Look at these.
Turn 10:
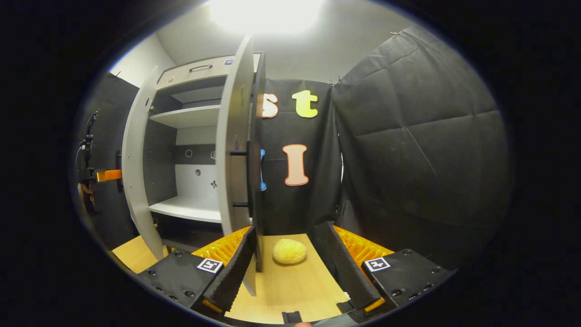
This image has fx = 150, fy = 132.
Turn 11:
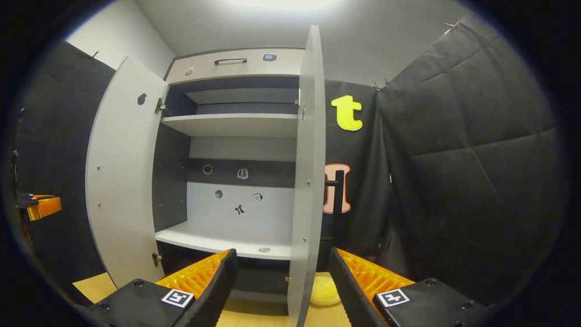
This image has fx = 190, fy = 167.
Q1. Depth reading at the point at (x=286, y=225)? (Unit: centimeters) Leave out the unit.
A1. 78.5

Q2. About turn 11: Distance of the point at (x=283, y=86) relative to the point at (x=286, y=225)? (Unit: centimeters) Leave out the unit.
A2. 65.9

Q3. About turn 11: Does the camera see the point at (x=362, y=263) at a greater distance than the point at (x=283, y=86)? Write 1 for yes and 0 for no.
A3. 0

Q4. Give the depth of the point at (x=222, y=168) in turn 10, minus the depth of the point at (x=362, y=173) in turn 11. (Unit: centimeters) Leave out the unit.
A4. -94.5

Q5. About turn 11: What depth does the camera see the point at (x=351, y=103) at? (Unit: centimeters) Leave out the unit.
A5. 122.5

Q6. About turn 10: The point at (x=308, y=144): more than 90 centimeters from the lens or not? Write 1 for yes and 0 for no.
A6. 1

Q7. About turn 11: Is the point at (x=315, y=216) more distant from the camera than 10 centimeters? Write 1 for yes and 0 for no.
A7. 1

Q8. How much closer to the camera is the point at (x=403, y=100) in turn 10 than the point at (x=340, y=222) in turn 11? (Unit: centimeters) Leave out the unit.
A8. 62.3

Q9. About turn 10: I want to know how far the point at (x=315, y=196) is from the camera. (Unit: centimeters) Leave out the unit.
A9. 111.4

